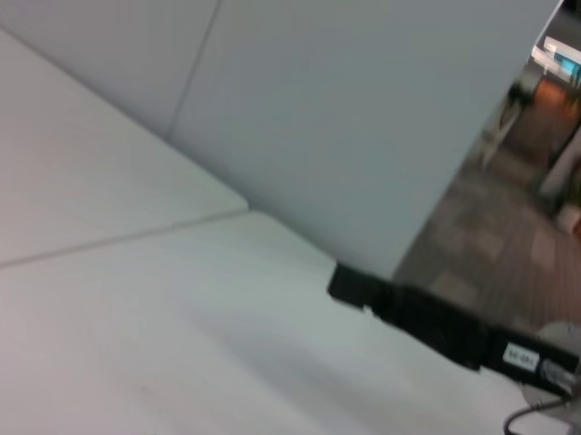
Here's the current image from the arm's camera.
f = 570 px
Determine the distance from the spot at pixel 392,127 to the pale wall at 365,116. Answer in centimeters. Round it. Return JSON.

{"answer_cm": 4}

Which one is closer up, the spot at pixel 253,323 or the spot at pixel 392,127? Return JSON.

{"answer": "spot at pixel 253,323"}

How far apart, point to point, are the spot at pixel 562,84 and the black bar at 411,317, in centimeters? Round it. Return JSON.

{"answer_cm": 736}

Judging by depth only, is the black bar at 411,317 nearer to the viewer than the pale wall at 365,116? Return JSON.

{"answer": true}

How far from the spot at pixel 14,299 is the spot at pixel 253,323, in centimeters? Round it. Return JSON.

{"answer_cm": 20}

Estimate the distance from the camera to the spot at pixel 265,34. Answer in centimeters. Round it. Return JSON.

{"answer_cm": 74}

Relative to the camera, is the spot at pixel 14,299 nearer than the spot at pixel 518,205? Return JSON.

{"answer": true}

please estimate depth for the spot at pixel 562,84
Answer in centimeters. Round it. Return JSON.

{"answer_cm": 686}

